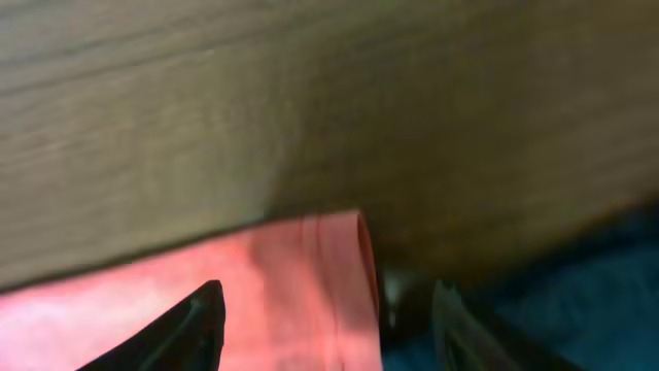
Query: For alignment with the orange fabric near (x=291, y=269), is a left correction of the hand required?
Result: yes
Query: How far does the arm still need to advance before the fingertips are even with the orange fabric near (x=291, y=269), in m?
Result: I'd say 0.018 metres.
